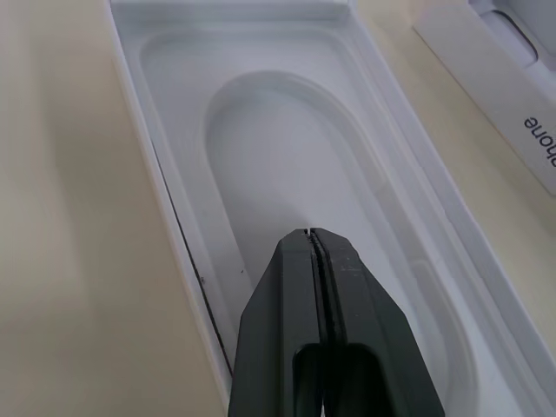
### checking depth order, the point at [215, 168] or the point at [405, 141] nearer the camera?
point at [215, 168]

### Can you tell if the point at [18, 268] is more than 1 inch away from the camera? Write 1 for yes and 0 for no.
1

### How far is the point at [273, 169] located from the point at [210, 118] (inches)? A rough figure will do. Just the number.
1

### Is the point at [341, 171] out past 10 inches from the camera? Write 1 for yes and 0 for no.
0

### How far are the point at [412, 156] and the point at [18, 268] from each other (inches)? A rough figure will do. Just the number.
5

### What is the Euclidean distance between the point at [341, 171] and the point at [215, 168] (inches)? A rough figure will do. Just the number.
2

### Is the separation between the point at [273, 169] and the camera under 2 inches? Write 1 for yes and 0 for no.
0

